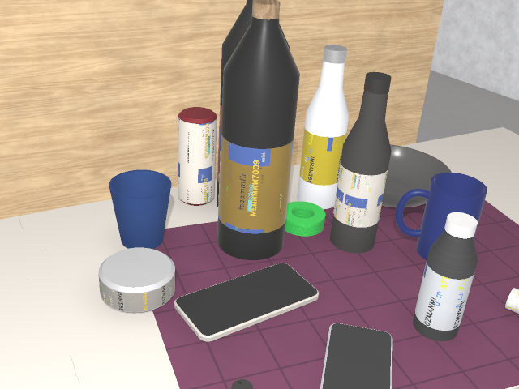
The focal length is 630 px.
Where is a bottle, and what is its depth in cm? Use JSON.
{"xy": [324, 133], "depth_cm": 86.2}
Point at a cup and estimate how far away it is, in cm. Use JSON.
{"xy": [140, 212], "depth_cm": 76.1}
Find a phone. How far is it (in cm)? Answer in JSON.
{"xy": [244, 301], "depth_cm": 71.1}
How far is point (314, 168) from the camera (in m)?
0.891
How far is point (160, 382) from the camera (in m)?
0.608
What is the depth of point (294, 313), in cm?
71.1
